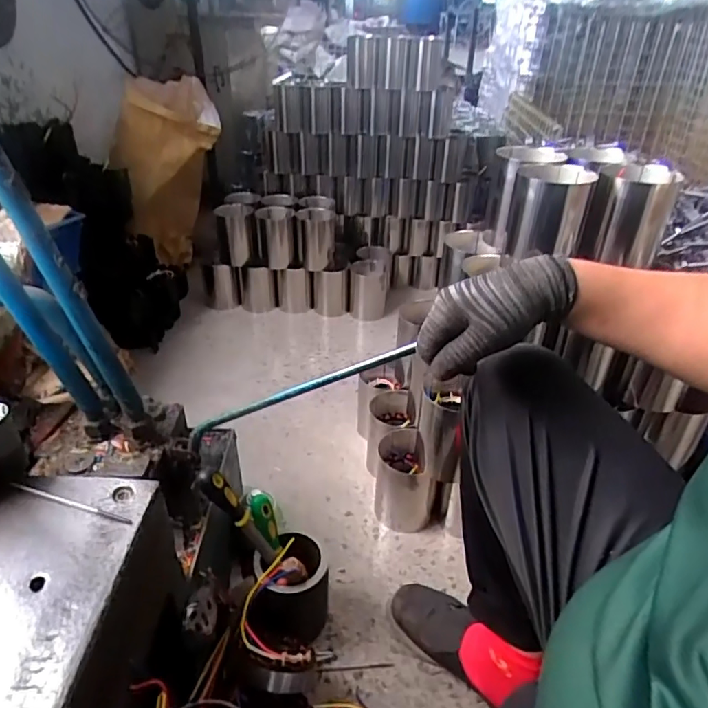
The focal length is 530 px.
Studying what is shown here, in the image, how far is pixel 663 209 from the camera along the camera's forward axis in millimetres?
851

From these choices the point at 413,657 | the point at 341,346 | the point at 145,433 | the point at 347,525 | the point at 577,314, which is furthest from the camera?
the point at 341,346

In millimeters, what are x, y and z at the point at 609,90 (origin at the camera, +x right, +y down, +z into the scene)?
(993, -1025, 2065)

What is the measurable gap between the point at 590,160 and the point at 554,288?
57.0 cm

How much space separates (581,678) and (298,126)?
5.826ft

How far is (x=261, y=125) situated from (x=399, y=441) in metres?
1.67

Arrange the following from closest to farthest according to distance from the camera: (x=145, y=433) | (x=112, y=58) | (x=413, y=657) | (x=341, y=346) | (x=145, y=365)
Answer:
(x=145, y=433) < (x=413, y=657) < (x=145, y=365) < (x=341, y=346) < (x=112, y=58)

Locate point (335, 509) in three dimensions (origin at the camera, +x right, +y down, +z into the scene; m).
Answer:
(-0.038, 0.313, 1.068)

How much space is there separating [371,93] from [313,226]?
445 mm

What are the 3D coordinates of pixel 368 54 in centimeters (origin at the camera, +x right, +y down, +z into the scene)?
(4.2, -88.7, 157.3)

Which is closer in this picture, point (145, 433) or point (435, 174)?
point (145, 433)

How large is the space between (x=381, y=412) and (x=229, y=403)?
385 mm

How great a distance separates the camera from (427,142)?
65.35 inches

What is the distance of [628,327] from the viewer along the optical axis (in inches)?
18.87

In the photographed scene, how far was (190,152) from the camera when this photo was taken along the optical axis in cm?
174.0

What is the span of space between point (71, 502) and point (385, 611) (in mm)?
583

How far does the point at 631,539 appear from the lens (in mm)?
492

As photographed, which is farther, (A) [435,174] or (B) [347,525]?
(A) [435,174]

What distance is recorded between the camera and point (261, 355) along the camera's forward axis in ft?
4.96

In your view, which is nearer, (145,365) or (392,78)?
(145,365)

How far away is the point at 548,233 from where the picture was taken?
87.3cm

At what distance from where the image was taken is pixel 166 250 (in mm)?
1983

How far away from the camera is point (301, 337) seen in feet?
5.33
